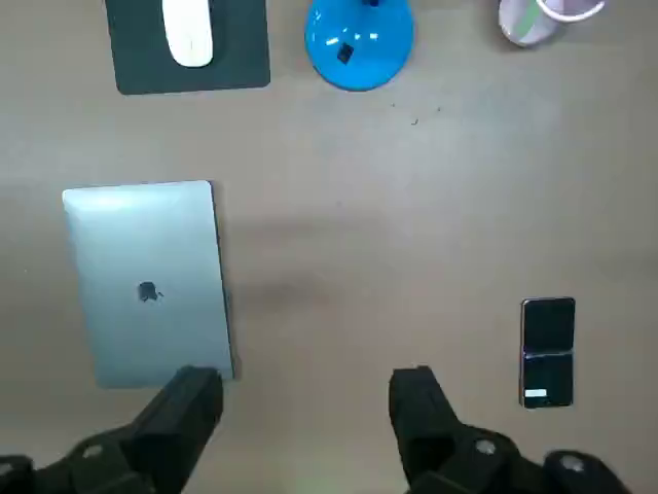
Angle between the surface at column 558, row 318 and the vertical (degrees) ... 90
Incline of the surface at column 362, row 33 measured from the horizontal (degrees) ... 2
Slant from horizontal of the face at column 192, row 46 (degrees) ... 14
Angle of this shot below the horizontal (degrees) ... 80
